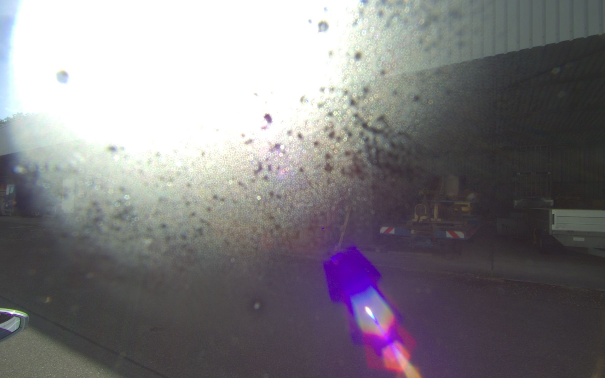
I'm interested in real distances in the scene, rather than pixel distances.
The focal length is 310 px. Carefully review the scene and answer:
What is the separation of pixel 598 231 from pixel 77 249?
39.8 feet

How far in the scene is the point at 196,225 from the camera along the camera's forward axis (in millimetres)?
12351

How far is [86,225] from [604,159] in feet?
78.0

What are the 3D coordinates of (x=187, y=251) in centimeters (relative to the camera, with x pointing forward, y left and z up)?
(827, 307, -146)

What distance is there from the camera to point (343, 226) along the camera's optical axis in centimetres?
964

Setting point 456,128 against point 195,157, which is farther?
point 195,157

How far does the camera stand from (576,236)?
20.2 feet

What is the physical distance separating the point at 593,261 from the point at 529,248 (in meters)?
1.83

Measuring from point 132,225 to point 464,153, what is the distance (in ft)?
58.8

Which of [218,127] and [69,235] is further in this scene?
[218,127]

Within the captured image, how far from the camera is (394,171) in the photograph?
32.1 feet

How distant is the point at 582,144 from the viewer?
51.6 ft

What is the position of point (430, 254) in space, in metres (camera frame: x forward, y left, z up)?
(7.40, -3.06, -1.37)

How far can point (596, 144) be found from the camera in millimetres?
15461

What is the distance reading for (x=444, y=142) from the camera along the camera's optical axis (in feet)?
54.9

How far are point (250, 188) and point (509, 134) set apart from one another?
53.8ft

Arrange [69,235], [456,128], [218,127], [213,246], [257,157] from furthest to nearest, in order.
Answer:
[257,157], [218,127], [456,128], [69,235], [213,246]

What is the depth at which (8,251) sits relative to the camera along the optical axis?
8194 millimetres

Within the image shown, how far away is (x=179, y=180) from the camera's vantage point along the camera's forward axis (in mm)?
18386

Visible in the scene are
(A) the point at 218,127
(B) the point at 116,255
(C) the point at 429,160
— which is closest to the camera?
(B) the point at 116,255

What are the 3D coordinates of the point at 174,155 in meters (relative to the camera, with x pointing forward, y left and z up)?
(25.34, 10.54, 3.08)

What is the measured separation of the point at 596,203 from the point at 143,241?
733 inches
